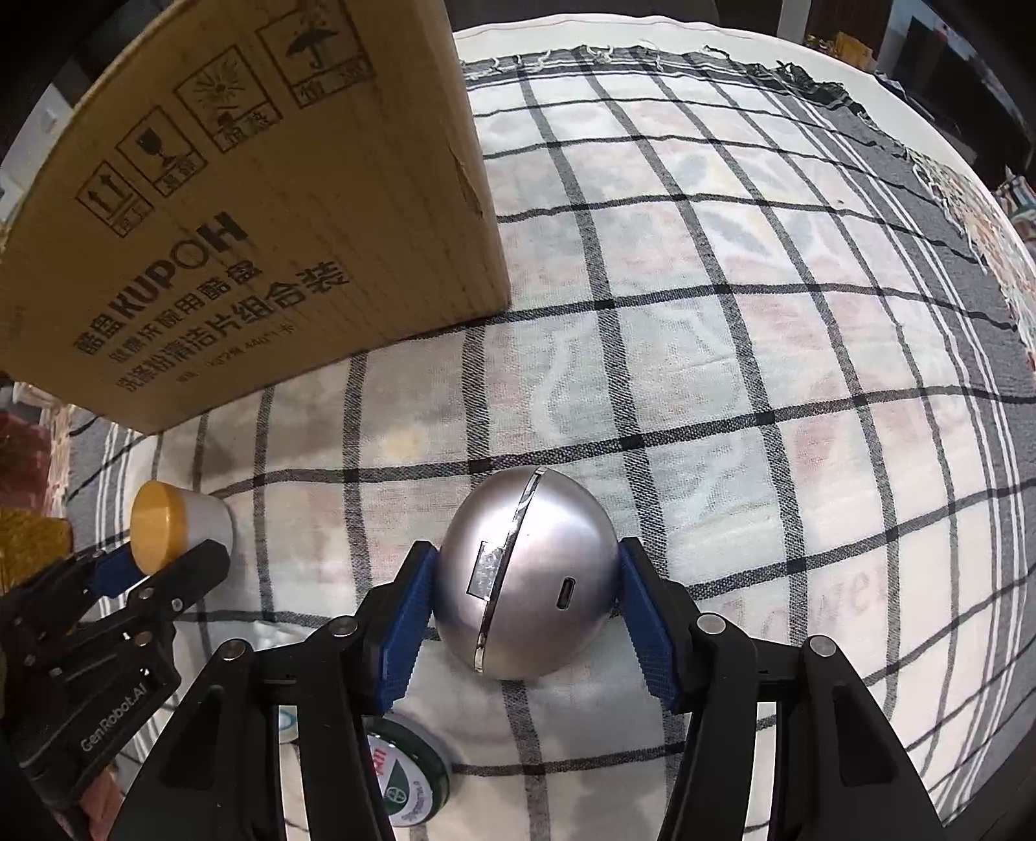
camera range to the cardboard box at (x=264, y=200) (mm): 69
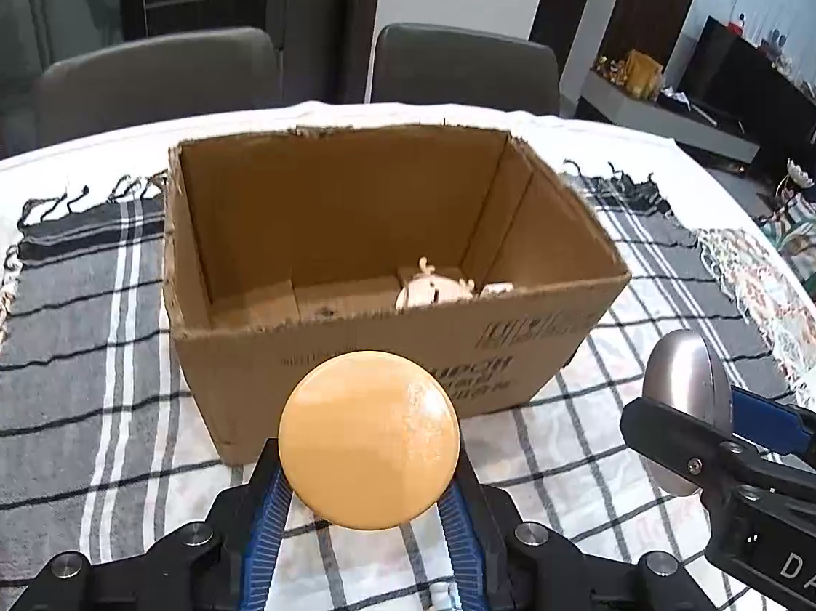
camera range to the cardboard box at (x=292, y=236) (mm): 314
